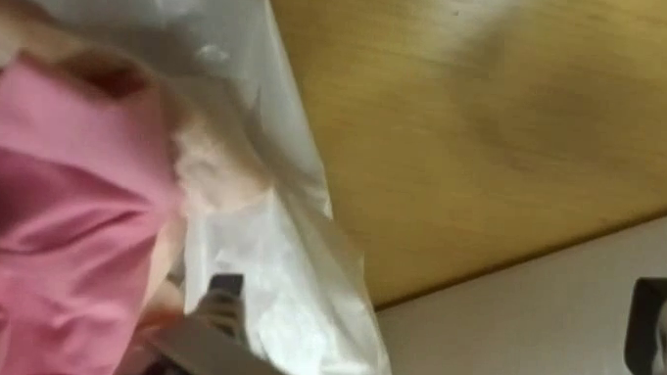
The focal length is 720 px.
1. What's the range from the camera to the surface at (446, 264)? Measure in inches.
About 11.7 inches
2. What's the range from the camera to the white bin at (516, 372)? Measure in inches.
About 10.2 inches
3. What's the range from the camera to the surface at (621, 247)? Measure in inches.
About 10.2 inches
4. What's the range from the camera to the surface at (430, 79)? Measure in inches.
About 8.5 inches
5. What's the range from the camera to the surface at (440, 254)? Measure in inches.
About 11.5 inches
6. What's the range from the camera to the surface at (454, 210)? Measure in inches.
About 10.5 inches
